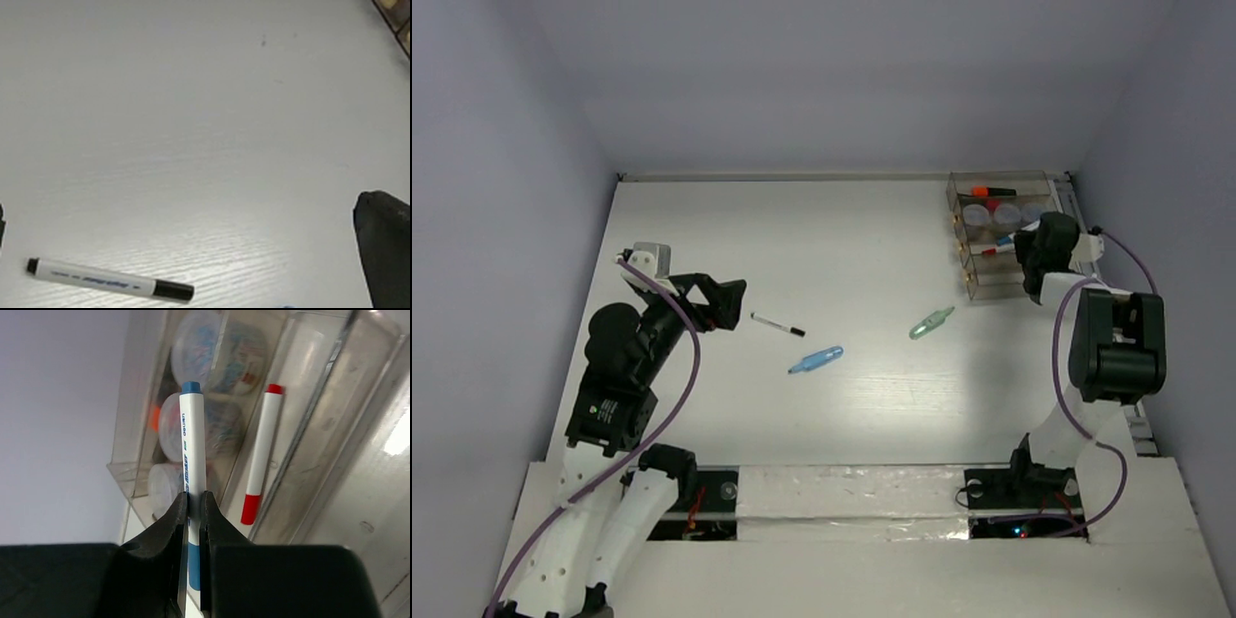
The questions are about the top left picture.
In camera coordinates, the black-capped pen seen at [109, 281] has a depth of 43 centimeters.
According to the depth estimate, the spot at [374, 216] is 14 centimeters from the camera.
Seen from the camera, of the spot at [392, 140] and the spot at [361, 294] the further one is the spot at [392, 140].
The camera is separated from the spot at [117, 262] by 45 centimeters.
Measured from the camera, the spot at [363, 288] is 50 centimeters away.
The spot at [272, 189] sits 53 centimeters from the camera.
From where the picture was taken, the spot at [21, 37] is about 53 centimeters away.
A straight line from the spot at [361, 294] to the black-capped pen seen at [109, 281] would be 21 centimeters long.
